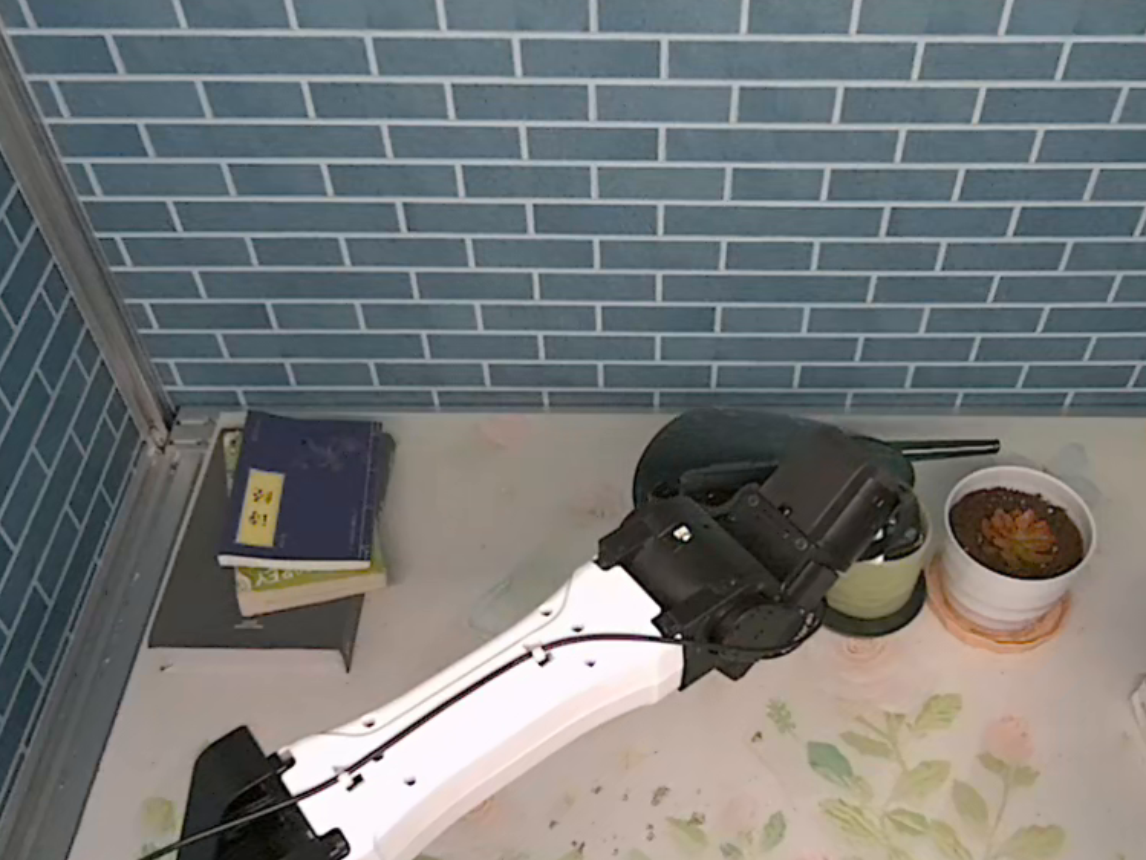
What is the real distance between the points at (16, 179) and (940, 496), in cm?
87.5
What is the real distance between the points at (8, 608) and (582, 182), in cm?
63.9
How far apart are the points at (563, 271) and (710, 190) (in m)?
0.17
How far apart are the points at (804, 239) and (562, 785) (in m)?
0.57
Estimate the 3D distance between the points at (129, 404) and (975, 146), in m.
0.91
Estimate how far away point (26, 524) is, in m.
1.03
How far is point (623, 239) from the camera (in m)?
1.10
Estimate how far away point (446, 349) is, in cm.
121.1
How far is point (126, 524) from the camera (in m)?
1.20
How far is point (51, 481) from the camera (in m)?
1.06
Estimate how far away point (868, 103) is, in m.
0.99
